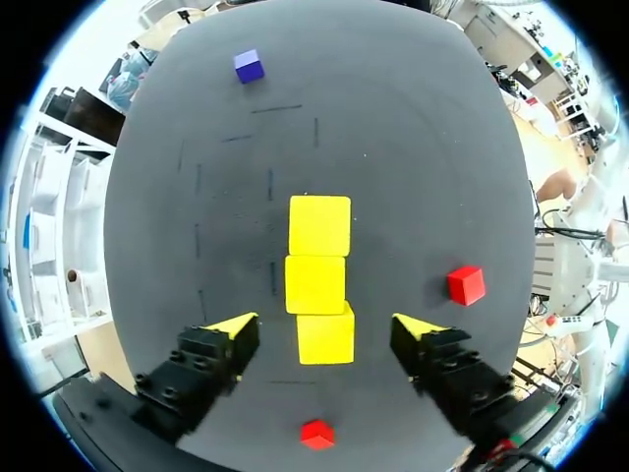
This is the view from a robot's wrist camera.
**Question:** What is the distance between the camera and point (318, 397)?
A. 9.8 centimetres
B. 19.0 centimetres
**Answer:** B

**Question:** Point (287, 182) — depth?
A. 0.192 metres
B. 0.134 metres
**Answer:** A

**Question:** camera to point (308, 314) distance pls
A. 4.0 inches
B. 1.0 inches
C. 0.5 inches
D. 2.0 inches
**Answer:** A

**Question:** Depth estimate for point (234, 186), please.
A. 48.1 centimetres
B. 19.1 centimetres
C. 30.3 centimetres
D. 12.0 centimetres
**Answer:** B

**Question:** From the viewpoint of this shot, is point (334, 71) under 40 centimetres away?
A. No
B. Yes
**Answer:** B

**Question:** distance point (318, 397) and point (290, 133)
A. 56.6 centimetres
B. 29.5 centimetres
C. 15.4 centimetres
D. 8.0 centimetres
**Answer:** B

